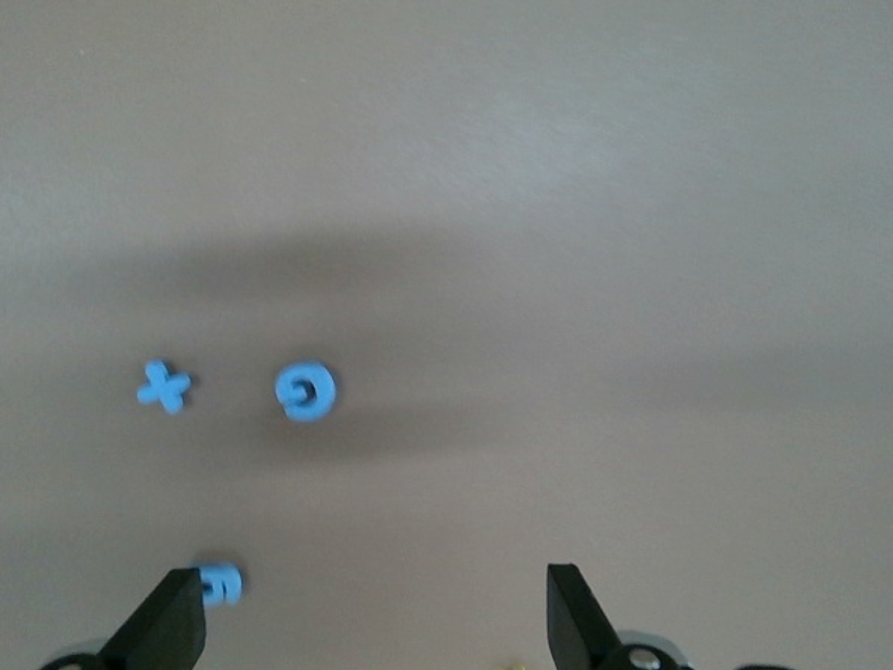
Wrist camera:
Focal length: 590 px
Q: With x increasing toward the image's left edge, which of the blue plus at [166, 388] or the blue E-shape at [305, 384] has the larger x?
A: the blue plus
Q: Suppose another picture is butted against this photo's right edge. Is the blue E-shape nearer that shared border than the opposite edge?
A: no
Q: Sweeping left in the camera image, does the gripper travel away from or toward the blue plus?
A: toward
